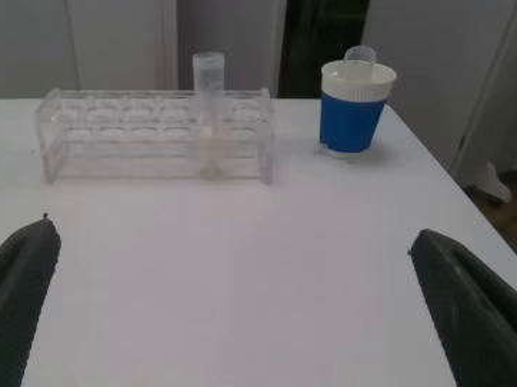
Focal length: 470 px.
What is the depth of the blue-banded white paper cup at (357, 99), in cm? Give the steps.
True size: about 9.5 cm
Endpoints: (356, 152), (359, 62)
Apparent size = sqrt((359 - 356)^2 + (152 - 62)^2) = 90 px
Distance from the camera = focal length * true size / apparent size = 470 * 9.5 / 90 = 49.6 cm
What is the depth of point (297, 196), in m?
0.467
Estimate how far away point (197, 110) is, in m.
0.478
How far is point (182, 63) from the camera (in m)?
1.257
